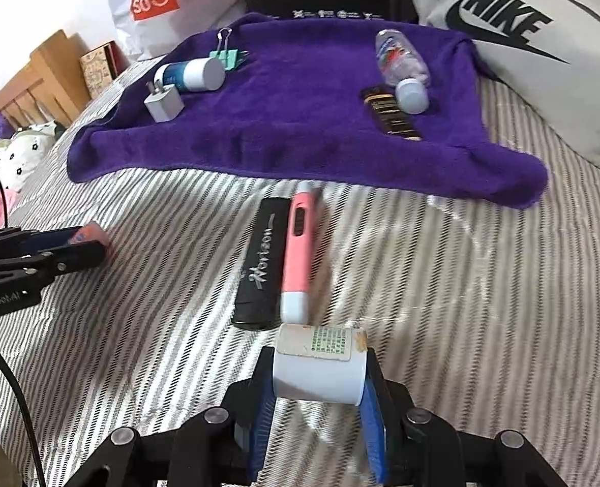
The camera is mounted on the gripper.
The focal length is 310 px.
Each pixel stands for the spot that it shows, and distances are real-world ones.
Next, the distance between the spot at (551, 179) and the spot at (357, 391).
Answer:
Estimated: 208mm.
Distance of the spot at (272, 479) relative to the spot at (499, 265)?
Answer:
Just about 162mm.
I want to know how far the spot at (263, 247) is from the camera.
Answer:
167mm from the camera.
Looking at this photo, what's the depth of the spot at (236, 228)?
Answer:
It's about 191mm away.
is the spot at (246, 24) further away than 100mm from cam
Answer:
Yes
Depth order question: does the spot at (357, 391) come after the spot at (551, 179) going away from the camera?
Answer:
No
